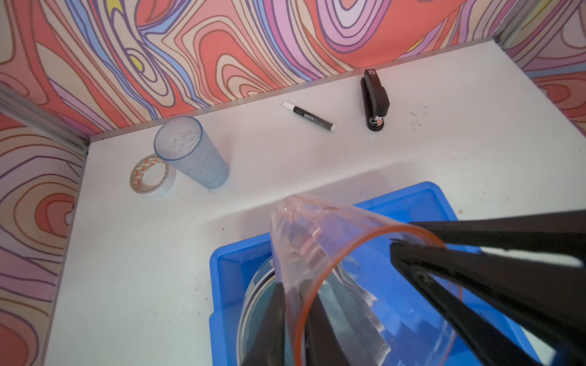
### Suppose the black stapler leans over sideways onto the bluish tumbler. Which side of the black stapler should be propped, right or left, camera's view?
Left

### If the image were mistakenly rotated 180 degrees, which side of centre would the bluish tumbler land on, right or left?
Right

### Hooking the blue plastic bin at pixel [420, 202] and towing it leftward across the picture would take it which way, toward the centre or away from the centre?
Toward the centre

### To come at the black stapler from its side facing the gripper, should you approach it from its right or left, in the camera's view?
Left

